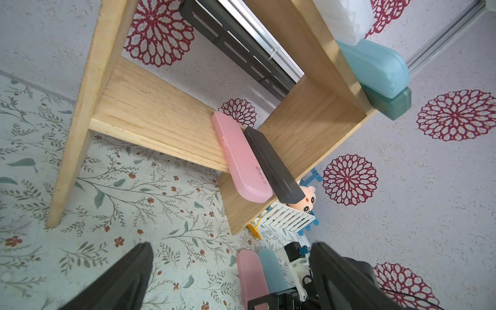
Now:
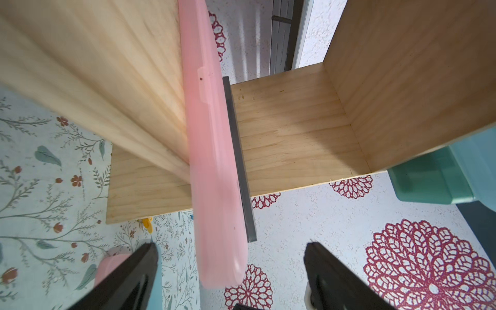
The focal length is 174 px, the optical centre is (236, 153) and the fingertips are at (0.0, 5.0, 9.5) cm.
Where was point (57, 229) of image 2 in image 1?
[211, 236]
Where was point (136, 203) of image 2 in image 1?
[240, 217]
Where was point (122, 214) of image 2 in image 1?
[237, 225]
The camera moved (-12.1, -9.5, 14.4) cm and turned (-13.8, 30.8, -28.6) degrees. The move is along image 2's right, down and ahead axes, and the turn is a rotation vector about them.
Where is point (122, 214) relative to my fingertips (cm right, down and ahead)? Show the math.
Match in image 1: (237, 225)
Lens distortion: small
With the camera's turn undone = (237, 225) rotated by (13.8, -30.8, 28.6) degrees = (109, 155)
Parallax in y = 155 - 214 = -59 px
Pixels from centre = 155 - 153 = 2 px
Depth = (focal length * move down - pixels from centre * move ahead) / parallax = (174 * (-9.5) - 2 * 14.4) / (-59) = (-1653 - 28.8) / (-59) = -1681.8 / (-59) = 28.5 cm
Right of the camera ~ -18.5 cm
Down from the camera ~ 9.3 cm
From the fingertips = (right, down, depth) - fingertips = (-18.5, 9.3, 28.5) - (0.0, 5.0, 9.5) = (-18.5, 4.3, 19.0) cm
Would closing now pinch that exact spot? no
